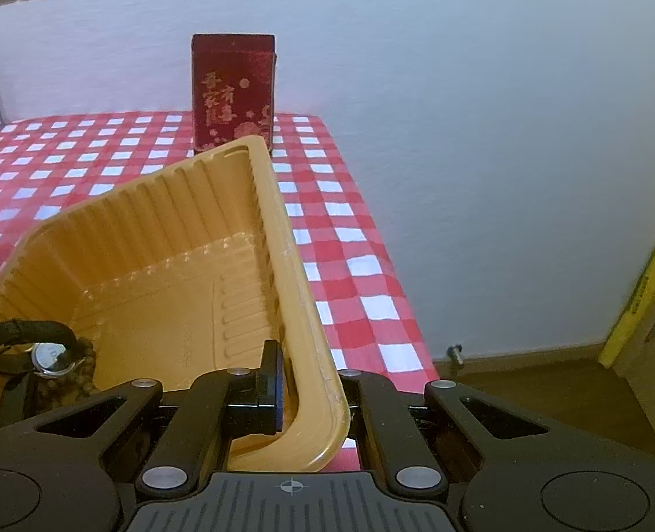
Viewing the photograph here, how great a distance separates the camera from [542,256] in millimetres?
1057

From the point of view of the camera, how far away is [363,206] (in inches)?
18.92

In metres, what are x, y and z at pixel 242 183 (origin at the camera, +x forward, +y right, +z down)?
(0.276, -0.055, -0.054)

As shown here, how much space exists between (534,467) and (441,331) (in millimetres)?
1141

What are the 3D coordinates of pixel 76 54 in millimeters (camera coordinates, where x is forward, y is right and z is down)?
(615, -443, -379)

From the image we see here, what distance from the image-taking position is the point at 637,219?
1.04m

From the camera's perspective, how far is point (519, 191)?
3.047ft

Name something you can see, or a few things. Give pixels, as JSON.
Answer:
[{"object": "tray", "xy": [292, 253]}]

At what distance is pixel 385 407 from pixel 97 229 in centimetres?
25.5

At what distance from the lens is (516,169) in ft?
2.94

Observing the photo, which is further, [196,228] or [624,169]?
[624,169]

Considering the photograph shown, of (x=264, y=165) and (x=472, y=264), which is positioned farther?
(x=472, y=264)

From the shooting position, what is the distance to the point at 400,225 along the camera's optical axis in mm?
933

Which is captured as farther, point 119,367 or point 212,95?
point 212,95

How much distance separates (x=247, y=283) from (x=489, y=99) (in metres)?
0.75

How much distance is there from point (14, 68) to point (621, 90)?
1.32 m

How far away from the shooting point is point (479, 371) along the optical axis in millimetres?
1286

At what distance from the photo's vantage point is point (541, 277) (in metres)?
1.10
